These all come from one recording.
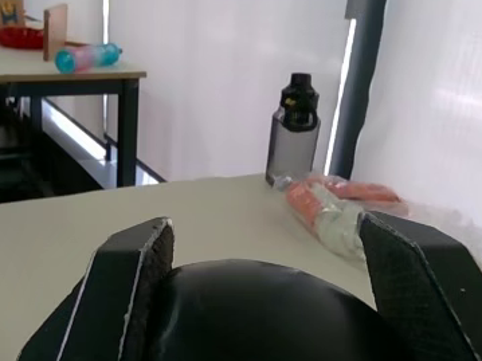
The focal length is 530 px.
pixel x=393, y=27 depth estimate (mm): 1064
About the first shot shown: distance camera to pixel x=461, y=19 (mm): 942
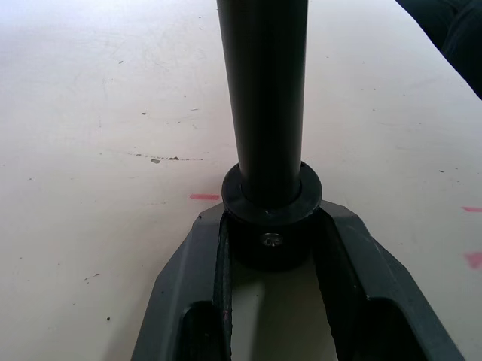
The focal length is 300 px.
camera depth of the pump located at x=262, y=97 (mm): 62
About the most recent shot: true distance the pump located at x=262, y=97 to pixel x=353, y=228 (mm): 38
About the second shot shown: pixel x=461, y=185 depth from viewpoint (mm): 122
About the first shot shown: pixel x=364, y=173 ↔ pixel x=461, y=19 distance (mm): 366
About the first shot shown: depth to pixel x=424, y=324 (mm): 71
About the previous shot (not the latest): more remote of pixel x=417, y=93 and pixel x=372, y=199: pixel x=417, y=93
